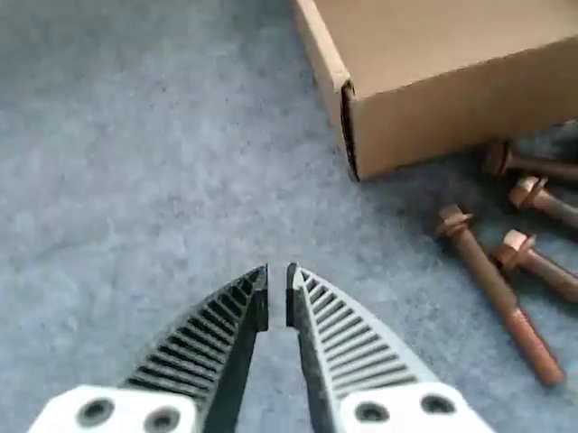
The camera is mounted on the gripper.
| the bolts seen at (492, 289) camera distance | 16 centimetres |
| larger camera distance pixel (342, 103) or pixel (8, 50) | pixel (8, 50) |
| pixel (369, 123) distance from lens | 16 centimetres |
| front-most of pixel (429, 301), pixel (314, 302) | pixel (314, 302) |
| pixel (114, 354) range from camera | 18 centimetres |
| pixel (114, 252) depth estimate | 21 centimetres |
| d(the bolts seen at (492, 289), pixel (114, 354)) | 16 centimetres |
